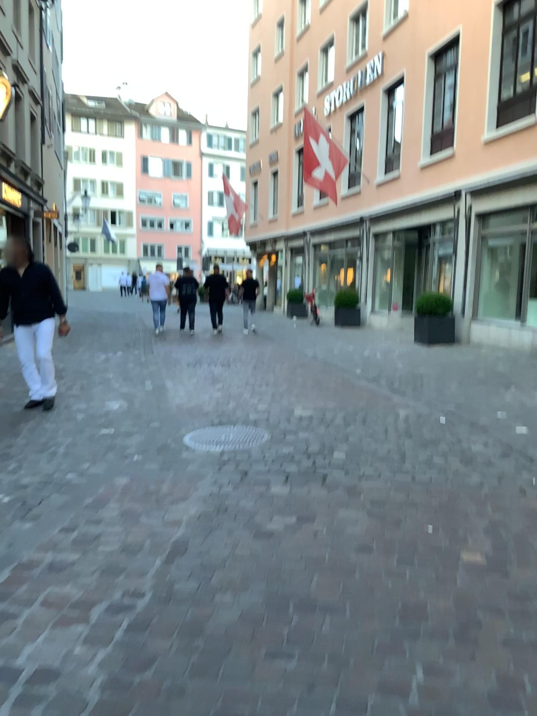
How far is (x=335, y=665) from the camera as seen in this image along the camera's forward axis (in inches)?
76.7

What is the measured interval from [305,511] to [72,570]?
4.19 ft

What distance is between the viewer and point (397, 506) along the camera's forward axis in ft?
11.3

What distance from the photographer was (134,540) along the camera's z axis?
2.91 metres

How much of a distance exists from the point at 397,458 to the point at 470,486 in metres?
0.70

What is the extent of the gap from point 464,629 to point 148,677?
3.74 ft

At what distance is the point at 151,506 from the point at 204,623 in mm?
1263

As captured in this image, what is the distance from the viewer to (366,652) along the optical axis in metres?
2.03

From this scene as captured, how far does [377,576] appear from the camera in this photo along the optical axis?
257 centimetres

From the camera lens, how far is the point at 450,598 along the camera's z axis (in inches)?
94.6

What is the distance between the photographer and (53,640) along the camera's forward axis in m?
2.06

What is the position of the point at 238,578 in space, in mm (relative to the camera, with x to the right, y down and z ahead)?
(-125, 966, 2516)

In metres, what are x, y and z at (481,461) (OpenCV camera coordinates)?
(1.58, 0.82, 4.41)

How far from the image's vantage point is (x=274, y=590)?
2.43 meters

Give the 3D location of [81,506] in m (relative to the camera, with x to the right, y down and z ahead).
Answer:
(-1.05, 0.88, 3.35)

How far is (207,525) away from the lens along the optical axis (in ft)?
10.1
